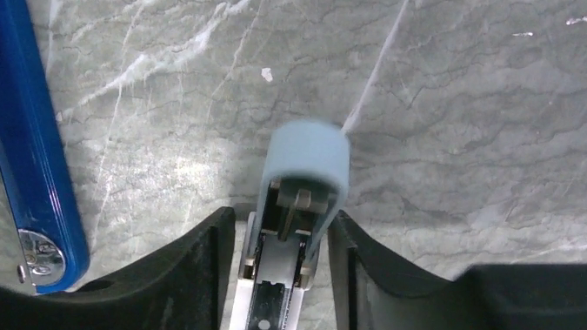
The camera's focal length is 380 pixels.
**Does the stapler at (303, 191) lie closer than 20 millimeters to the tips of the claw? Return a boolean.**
false

